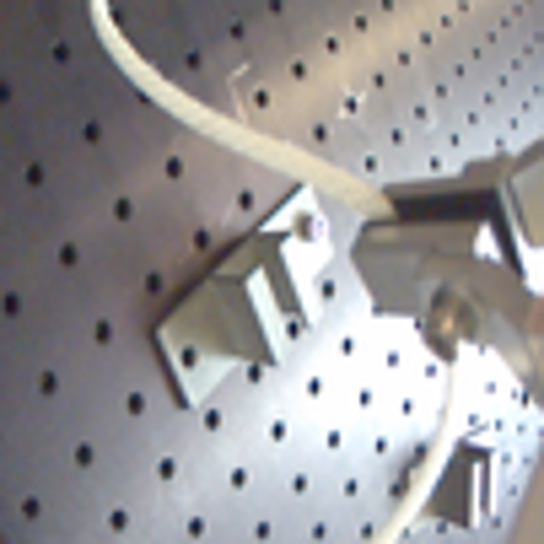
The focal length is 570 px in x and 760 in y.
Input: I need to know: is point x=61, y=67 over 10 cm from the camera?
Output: Yes.
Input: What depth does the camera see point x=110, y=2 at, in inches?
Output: 7.7 in.
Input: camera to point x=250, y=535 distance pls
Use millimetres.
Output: 240 mm.
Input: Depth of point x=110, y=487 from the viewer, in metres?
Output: 0.200 m.
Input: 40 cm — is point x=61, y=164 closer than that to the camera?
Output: Yes.
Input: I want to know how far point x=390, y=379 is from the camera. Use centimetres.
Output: 29.2 cm.
